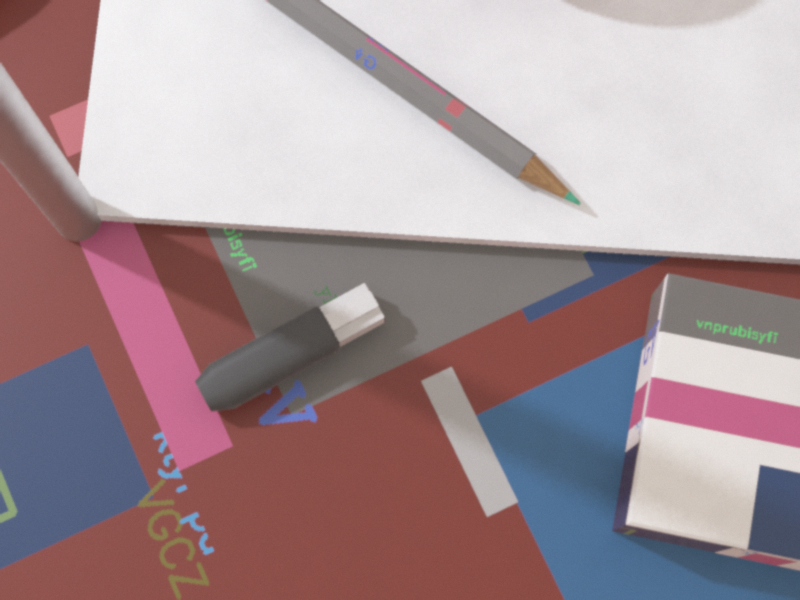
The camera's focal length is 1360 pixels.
The camera is separated from the plug located at (288, 349) by 38.2cm.
The distance from the camera to the spot at pixel (3, 218) is 40.3cm.
The range from the camera to the spot at pixel (526, 457) is 38.7cm.
The spot at pixel (296, 151) is at a depth of 40.2cm.
Looking through the camera, the spot at pixel (708, 99) is about 40.6cm away.
